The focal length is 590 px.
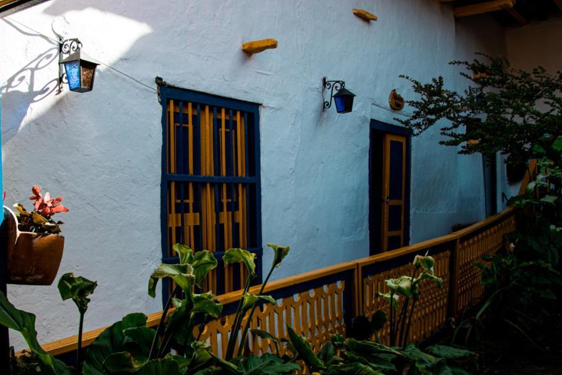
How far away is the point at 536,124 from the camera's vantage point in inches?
277

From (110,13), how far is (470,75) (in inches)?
354

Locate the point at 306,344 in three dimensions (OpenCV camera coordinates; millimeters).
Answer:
(128, 775, 2876)

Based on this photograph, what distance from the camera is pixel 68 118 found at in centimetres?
403

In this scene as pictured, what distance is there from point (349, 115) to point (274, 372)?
5240 millimetres

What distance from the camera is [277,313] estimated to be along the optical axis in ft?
11.8

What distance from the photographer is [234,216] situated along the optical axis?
5501mm

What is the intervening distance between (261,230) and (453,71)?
21.4 feet

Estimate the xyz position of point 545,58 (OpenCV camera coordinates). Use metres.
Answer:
(5.81, -2.83, 13.20)

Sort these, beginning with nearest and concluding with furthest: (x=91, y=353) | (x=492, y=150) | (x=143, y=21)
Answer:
(x=91, y=353) < (x=143, y=21) < (x=492, y=150)

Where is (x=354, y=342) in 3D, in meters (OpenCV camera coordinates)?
(0.42, 0.87, 3.30)

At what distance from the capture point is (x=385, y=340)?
4.75 meters

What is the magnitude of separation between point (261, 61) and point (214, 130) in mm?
1056

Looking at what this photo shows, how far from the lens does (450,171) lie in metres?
10.6

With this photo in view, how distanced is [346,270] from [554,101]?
4503 mm

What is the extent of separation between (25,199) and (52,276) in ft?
5.07

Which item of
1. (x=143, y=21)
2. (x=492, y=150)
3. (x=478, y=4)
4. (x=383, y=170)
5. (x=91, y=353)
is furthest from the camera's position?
(x=478, y=4)

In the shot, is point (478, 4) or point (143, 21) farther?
point (478, 4)

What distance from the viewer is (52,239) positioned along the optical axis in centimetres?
235

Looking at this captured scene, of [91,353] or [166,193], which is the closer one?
[91,353]

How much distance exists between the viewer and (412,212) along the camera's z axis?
9110mm

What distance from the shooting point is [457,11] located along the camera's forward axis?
10.9m

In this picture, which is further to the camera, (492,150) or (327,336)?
(492,150)
